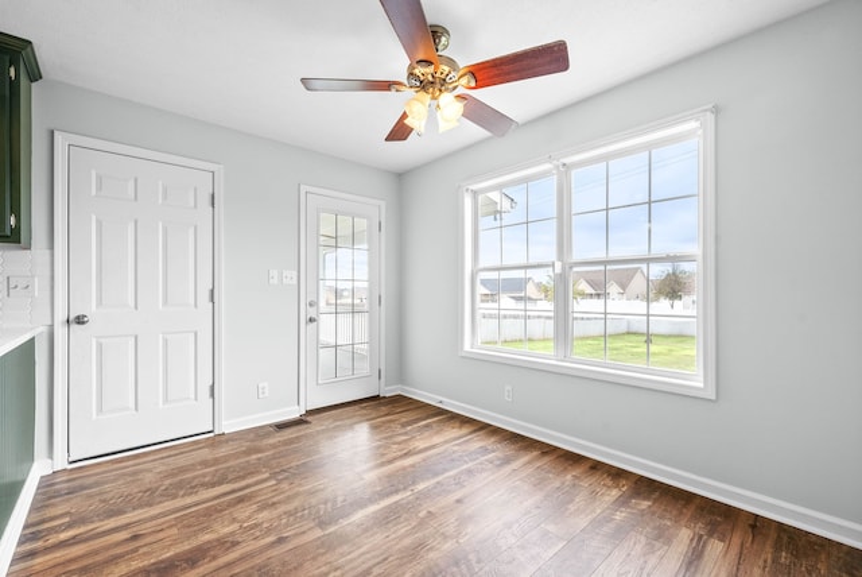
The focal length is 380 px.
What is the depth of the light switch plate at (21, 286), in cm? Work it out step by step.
Endpoints: (6, 286), (36, 286)
Actual span ≈ 19.0 cm
Span in pixels = 36 − 6 = 30 px
Distance from the camera = focal length × actual span / span in pixels = 380 × 19.0 / 30 = 240.7 cm
